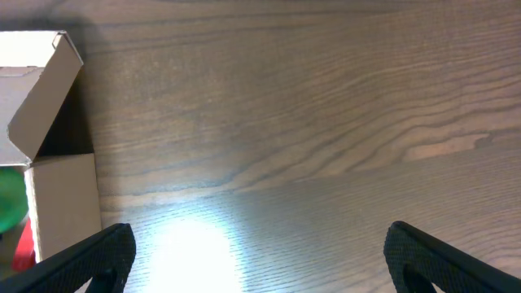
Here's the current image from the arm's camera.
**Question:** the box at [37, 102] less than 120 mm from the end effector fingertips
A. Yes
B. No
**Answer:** B

